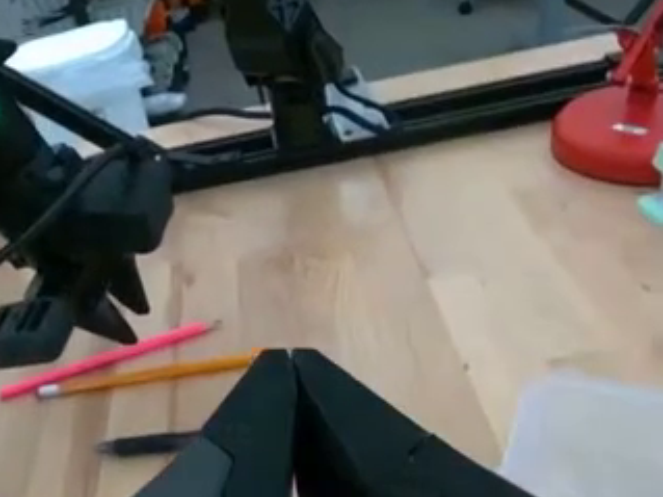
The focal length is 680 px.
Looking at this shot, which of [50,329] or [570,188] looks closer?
[50,329]

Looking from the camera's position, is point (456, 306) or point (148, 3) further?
point (148, 3)

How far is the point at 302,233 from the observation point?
589 mm

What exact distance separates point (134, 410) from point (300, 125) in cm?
34.5

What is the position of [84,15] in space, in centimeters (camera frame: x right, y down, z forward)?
(-96.5, -91.2, 252.2)

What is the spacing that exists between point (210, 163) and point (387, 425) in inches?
24.14

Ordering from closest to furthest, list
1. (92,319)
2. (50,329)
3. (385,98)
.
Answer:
(50,329), (92,319), (385,98)

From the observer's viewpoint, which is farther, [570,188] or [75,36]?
[75,36]

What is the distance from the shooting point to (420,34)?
3373 millimetres

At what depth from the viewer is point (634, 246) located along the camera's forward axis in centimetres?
52.1

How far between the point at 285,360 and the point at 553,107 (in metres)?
0.65

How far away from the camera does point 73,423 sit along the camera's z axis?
0.43 metres

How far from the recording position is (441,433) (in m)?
0.40

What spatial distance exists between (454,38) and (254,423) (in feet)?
11.13

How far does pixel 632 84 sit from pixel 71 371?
1.700ft

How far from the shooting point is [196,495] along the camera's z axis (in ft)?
0.19

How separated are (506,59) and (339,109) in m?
0.26

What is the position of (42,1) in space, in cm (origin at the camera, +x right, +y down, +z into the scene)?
(-112.7, -97.1, 250.0)

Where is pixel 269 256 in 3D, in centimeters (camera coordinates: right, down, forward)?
(-5.4, 0.7, 56.5)

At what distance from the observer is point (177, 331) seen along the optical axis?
0.49 m

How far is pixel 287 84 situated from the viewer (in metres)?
0.65

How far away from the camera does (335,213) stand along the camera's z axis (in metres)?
0.61

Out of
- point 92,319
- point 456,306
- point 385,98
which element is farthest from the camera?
point 385,98
